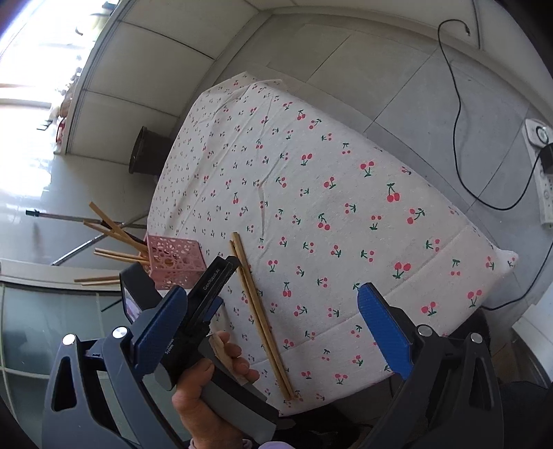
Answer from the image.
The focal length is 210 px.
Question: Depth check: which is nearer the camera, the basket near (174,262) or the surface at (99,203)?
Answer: The basket near (174,262).

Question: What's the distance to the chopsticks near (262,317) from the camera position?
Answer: 24.8 centimetres.

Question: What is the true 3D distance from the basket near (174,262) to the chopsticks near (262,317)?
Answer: 16.7 centimetres.

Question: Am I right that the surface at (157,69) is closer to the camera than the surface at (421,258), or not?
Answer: No.

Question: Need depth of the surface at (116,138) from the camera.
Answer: 90.9 centimetres.

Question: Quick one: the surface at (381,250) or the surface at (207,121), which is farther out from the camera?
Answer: The surface at (207,121).

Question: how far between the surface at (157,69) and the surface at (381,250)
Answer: 123.7 centimetres.

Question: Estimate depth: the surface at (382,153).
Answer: 17.7 centimetres.

